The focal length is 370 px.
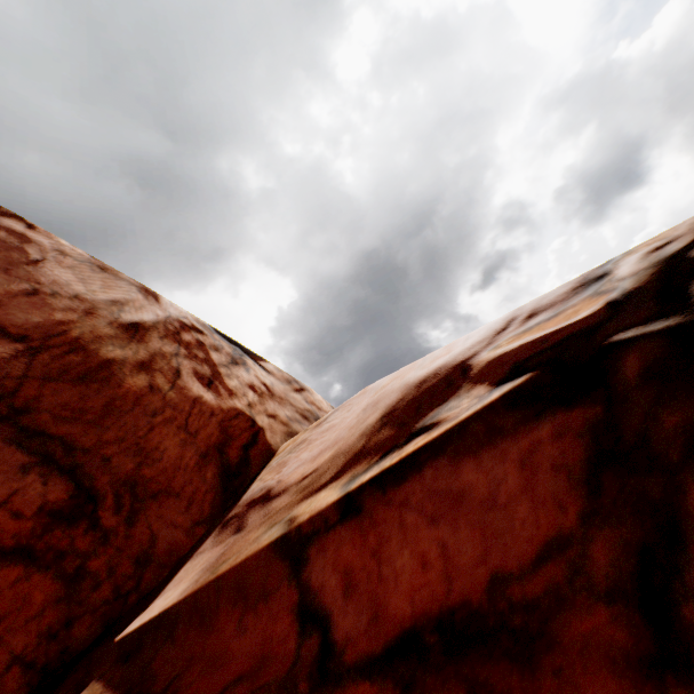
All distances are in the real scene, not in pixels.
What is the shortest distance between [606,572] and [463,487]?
3.15 feet

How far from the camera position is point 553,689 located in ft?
6.71

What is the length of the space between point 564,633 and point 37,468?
18.5ft

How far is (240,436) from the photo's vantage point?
6.78m

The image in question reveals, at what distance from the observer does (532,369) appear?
3.03 m

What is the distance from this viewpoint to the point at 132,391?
5745mm

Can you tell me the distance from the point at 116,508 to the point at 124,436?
1003 mm

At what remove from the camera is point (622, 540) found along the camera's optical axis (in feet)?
7.23

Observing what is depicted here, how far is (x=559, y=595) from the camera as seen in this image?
2230mm

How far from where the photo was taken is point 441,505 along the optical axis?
2.85 meters

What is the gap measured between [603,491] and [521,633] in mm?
1034

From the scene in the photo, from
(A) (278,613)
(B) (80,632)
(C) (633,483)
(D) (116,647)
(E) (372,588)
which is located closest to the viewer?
(C) (633,483)

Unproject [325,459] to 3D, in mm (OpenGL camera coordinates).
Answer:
(-307, -1595, -5139)

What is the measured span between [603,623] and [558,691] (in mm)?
454

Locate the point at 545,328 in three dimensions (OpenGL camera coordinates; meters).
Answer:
(1.97, 0.17, -3.62)

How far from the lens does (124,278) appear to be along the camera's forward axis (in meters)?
7.26

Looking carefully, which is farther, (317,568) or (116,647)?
(116,647)

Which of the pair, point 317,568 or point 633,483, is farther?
point 317,568

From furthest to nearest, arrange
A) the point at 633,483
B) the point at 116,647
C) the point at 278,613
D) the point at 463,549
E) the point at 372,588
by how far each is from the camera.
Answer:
1. the point at 116,647
2. the point at 278,613
3. the point at 372,588
4. the point at 463,549
5. the point at 633,483

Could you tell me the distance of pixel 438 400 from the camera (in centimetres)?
394

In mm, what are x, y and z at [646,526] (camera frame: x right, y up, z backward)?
(1807, -1088, -2178)

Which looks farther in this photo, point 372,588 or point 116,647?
point 116,647

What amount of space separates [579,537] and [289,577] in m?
2.37
